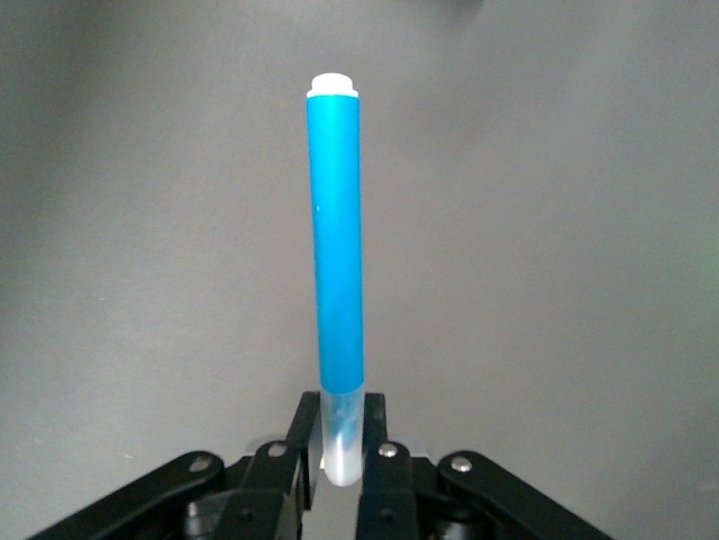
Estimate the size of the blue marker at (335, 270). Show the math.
Real size ≈ 13.6 cm
Opposite edges: (332, 73), (339, 485)
Size in pixels = √((339 - 332)² + (485 - 73)²) = 412 px
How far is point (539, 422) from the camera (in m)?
0.503
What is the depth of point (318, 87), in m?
0.119
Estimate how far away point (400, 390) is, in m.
0.462
